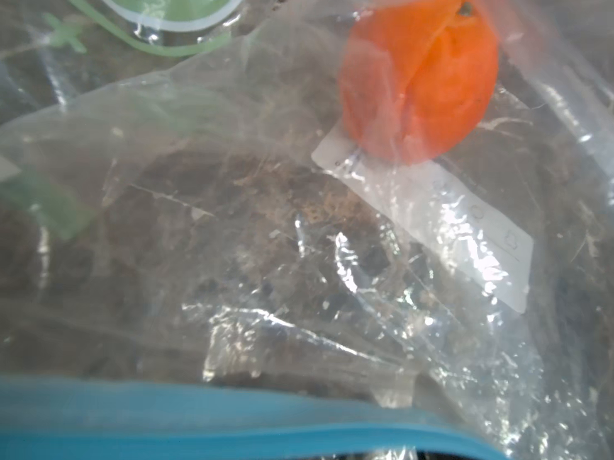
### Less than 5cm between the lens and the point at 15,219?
no

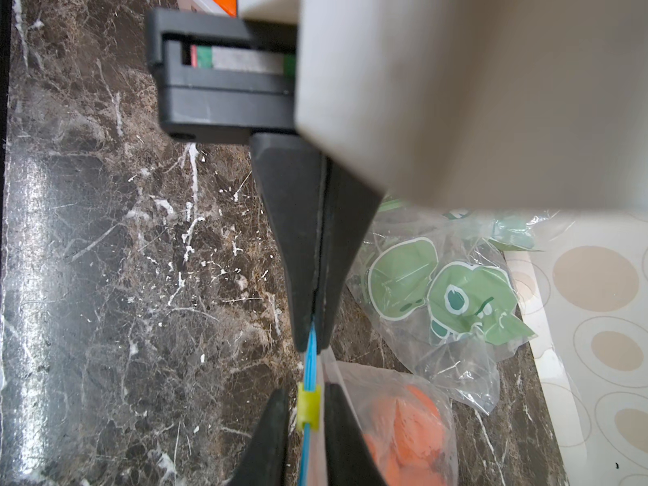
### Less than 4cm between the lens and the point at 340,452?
no

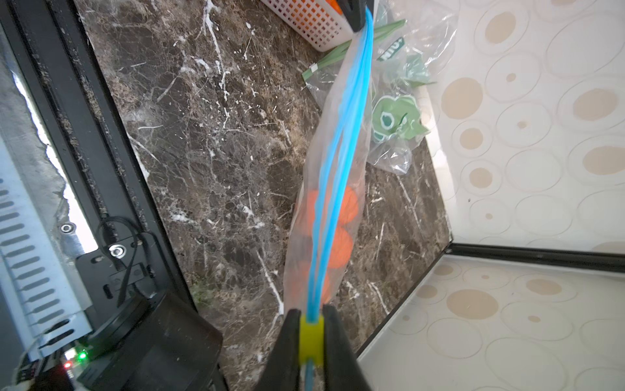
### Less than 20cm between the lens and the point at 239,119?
no

